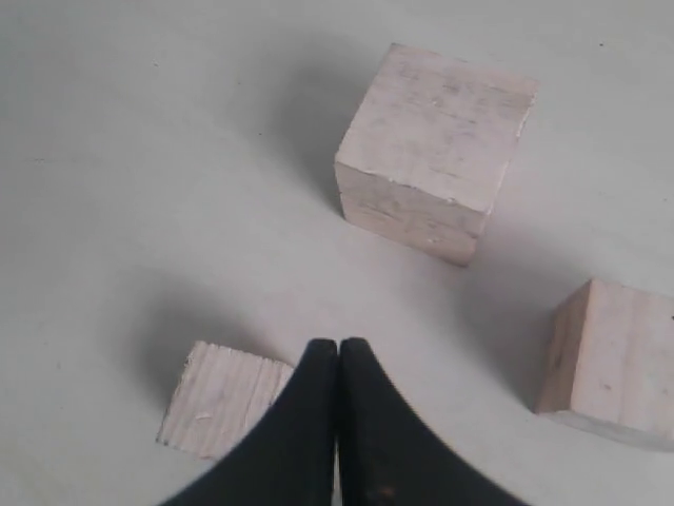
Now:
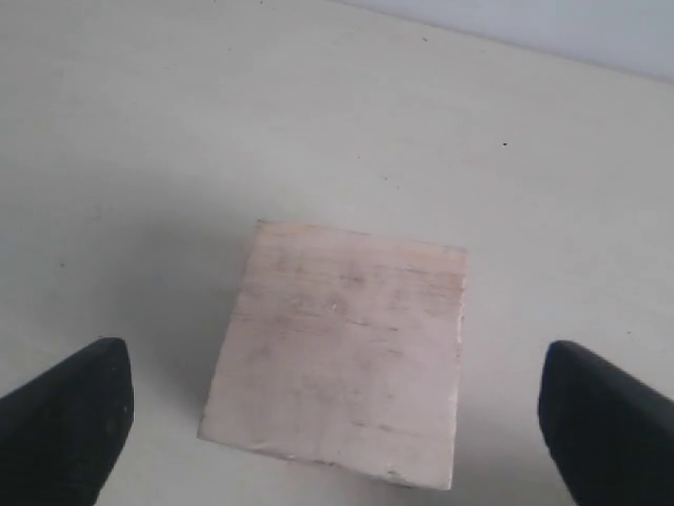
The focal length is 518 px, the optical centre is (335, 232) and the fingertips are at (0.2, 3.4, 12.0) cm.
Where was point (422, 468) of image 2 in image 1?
[473, 200]
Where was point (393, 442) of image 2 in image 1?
[456, 183]
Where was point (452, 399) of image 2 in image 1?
[502, 167]
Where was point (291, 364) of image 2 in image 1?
[398, 130]
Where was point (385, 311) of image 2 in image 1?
[469, 110]
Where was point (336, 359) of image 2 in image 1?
[428, 133]
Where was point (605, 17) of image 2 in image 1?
out of view
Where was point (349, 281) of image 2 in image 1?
[448, 89]
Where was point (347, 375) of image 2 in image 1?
[434, 142]
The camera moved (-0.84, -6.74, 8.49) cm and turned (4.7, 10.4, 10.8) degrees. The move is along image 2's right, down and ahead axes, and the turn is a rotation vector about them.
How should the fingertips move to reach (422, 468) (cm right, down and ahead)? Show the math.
Same point in image 1: (473, 200)
Lens distortion: small
Corrected for the turn = (473, 200) rotated by (-4.7, -10.4, -10.8) degrees = (372, 227)
Disparity in y = 227 − 468 = -241 px
Pixels from centre = 227 − 232 = -5 px
Depth = (focal length × move down − pixels from centre × move ahead) / disparity = (518 × (-6.74) − (-5) × 8.49) / (-241) = (-3491.32 − (-42.45)) / (-241) = -3448.87 / (-241) = 14.3 cm
Right of the camera = (x − centre x) × depth / focal length = (422 − 335) × 14.3 / 518 = 2.4 cm
Down from the camera = (y − centre y) × depth / focal length = (468 − 232) × 14.3 / 518 = 6.5 cm
From the fingertips = (right, down, depth) − fingertips = (2.4, 6.5, 14.3) − (0.2, 3.4, 12.0) = (2.2, 3.1, 2.3) cm
Would the fingertips close on that exact spot? no
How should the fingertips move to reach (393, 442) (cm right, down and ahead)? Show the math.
Same point in image 1: (456, 183)
Lens distortion: small
Corrected for the turn = (456, 183) rotated by (-4.7, -10.4, -10.8) degrees = (353, 214)
Disparity in y = 214 − 442 = -228 px
Pixels from centre = 214 − 232 = -18 px
Depth = (focal length × move down − pixels from centre × move ahead) / disparity = (518 × (-6.74) − (-18) × 8.49) / (-228) = (-3491.32 − (-152.82)) / (-228) = -3338.5 / (-228) = 14.6 cm
Right of the camera = (x − centre x) × depth / focal length = (393 − 335) × 14.6 / 518 = 1.6 cm
Down from the camera = (y − centre y) × depth / focal length = (442 − 232) × 14.6 / 518 = 5.9 cm
From the fingertips = (right, down, depth) − fingertips = (1.6, 5.9, 14.6) − (0.2, 3.4, 12.0) = (1.4, 2.5, 2.6) cm
Would the fingertips close on that exact spot? no
